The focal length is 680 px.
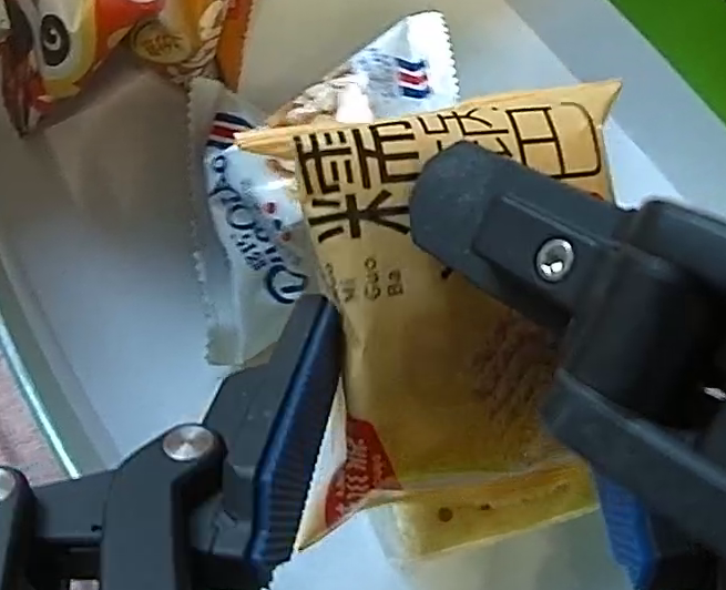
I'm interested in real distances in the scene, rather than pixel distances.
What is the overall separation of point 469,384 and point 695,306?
56 mm

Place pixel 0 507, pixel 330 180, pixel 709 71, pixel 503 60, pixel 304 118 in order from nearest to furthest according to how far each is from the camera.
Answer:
pixel 0 507, pixel 330 180, pixel 304 118, pixel 709 71, pixel 503 60

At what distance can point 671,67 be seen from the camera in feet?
0.620

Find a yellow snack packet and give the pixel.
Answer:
(464, 307)

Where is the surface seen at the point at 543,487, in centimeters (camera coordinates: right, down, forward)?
(3.8, 4.4, 14.5)

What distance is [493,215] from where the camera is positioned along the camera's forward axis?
3.14 inches

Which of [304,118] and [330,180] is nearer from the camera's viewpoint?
[330,180]

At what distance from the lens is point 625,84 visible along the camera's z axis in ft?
0.685

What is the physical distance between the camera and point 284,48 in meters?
0.207

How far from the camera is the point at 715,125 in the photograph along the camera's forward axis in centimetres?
18.7

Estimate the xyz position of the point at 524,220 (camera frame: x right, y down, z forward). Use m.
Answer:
(0.019, -0.008, 0.076)

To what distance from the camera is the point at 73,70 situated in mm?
148

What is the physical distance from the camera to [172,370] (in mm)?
167

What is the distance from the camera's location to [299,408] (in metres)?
0.087

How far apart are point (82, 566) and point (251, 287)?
7.7 centimetres

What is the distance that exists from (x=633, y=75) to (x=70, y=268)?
183 millimetres

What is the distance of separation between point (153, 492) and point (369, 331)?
4.4cm

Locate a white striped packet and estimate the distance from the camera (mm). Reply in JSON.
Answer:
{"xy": [243, 241], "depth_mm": 140}

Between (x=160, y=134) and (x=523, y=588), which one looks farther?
(x=160, y=134)
